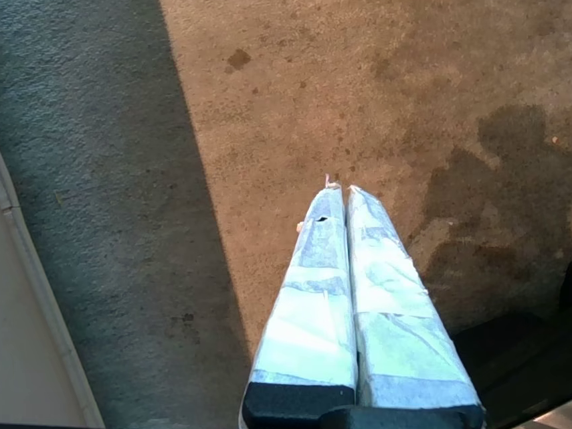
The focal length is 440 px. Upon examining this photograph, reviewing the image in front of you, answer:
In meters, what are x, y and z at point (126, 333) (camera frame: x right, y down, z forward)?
(-0.215, 0.161, 0.588)

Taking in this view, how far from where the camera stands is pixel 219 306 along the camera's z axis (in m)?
0.569

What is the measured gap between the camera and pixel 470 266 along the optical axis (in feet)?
1.749

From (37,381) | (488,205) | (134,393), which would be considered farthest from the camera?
(134,393)

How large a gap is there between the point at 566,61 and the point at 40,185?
622 mm

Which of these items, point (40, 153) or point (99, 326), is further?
point (99, 326)

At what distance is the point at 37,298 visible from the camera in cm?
39.9

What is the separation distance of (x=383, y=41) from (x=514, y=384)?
35.8cm

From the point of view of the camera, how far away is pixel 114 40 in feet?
1.609

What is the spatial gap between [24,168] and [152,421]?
386mm

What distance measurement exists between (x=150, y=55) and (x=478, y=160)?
391mm

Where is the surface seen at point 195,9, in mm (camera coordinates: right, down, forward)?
(-97, -220, 476)

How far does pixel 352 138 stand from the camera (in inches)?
19.73

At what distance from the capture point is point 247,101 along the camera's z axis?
498mm

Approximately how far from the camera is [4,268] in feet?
1.185

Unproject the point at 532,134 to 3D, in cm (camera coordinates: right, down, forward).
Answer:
(27.9, -9.0, 48.4)

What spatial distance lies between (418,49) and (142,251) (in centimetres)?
40.6

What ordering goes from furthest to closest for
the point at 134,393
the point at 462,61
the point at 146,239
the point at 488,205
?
the point at 134,393 > the point at 146,239 > the point at 488,205 > the point at 462,61

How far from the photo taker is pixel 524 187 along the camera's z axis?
0.501 meters

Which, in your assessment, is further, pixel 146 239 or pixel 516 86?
pixel 146 239

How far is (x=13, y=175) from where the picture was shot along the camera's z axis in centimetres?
54.0

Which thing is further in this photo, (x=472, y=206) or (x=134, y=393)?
(x=134, y=393)

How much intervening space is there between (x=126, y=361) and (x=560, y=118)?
62.4 cm
